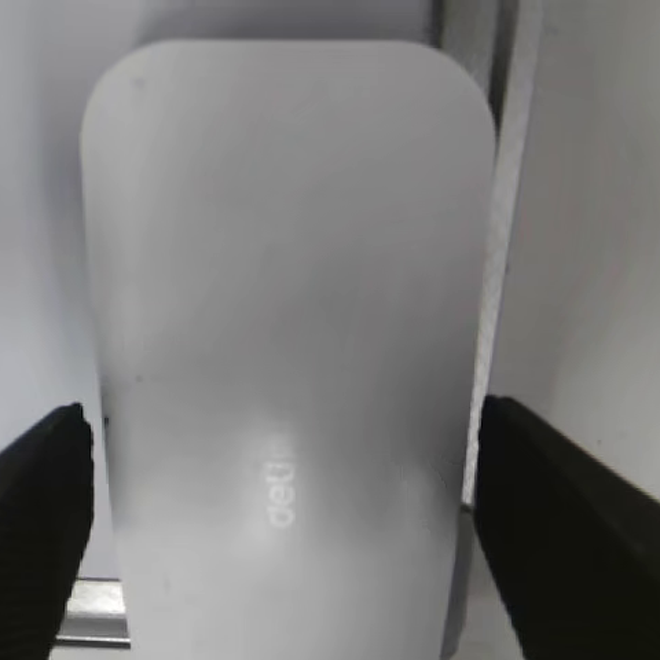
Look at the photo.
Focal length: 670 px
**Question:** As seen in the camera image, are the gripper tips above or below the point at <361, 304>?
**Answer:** below

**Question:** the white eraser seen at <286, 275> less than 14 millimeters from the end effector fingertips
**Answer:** no

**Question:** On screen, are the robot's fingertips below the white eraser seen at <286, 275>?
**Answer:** yes

